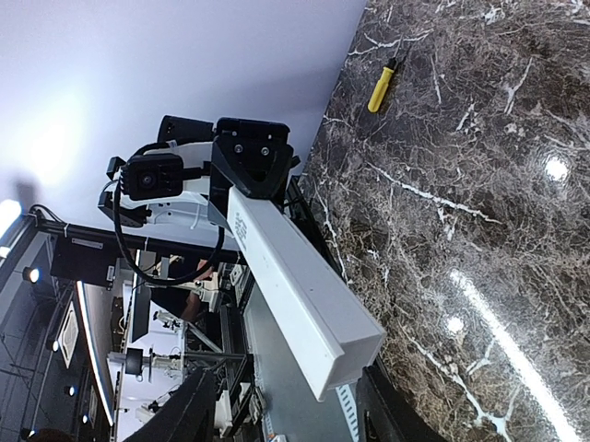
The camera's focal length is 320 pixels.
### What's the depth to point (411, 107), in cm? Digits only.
41.9

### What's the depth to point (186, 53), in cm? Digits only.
61.5

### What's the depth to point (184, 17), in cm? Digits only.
56.8

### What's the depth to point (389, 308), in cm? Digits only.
40.4

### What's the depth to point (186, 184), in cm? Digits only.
27.2

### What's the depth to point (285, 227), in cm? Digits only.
17.0

